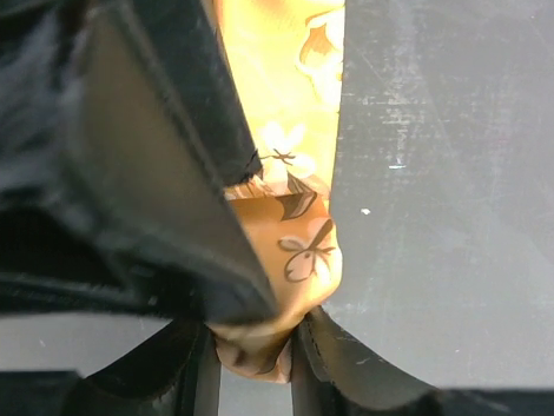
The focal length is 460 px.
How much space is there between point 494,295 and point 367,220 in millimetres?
53

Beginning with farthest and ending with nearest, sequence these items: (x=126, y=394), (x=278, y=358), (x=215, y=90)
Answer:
(x=278, y=358) > (x=215, y=90) > (x=126, y=394)

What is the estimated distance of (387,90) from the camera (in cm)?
13.5

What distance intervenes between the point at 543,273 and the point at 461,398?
145 mm

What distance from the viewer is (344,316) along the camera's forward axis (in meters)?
0.16

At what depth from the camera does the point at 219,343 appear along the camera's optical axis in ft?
0.38

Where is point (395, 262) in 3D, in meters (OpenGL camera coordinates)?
(0.039, -0.018, -0.152)

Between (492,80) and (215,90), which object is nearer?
(215,90)

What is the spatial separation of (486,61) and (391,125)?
0.101 ft

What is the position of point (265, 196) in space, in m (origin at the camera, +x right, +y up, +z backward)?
(-0.003, 0.003, -0.122)

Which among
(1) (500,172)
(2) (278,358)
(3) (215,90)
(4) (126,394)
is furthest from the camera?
(1) (500,172)

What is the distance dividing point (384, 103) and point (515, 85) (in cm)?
3.8

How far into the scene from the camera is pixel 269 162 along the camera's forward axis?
12.5 cm

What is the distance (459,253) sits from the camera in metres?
0.15

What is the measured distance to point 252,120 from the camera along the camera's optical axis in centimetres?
12.2

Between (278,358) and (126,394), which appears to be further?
(278,358)

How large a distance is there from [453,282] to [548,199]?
0.04m

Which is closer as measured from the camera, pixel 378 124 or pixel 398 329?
pixel 378 124

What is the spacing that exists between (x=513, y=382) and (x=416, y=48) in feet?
0.41

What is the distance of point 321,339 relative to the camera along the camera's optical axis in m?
0.10

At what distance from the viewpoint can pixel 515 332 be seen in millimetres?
164

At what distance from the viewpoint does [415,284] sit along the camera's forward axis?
15.5cm

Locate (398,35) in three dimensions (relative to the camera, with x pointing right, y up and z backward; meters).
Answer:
(0.033, 0.047, -0.131)
